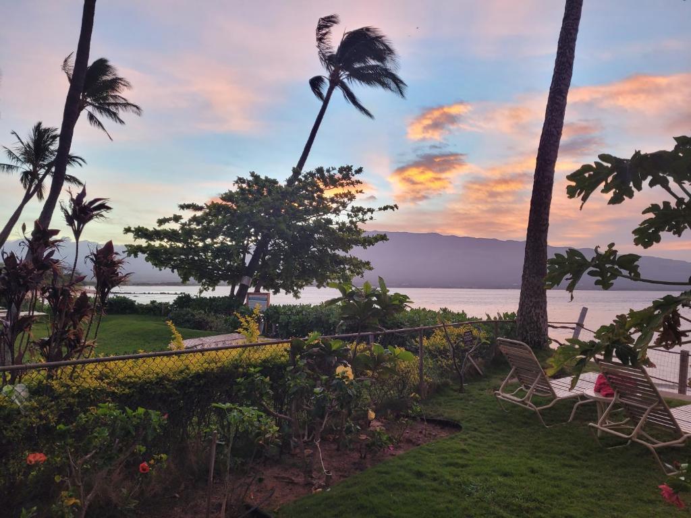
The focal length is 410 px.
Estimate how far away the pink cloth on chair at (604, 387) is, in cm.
528.5
